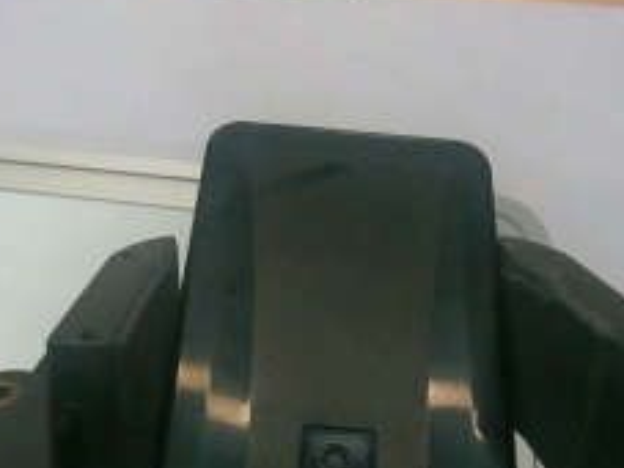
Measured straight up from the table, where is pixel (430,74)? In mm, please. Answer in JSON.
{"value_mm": 0}
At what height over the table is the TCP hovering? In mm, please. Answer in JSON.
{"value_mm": 52}
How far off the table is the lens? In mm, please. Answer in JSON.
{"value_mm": 153}
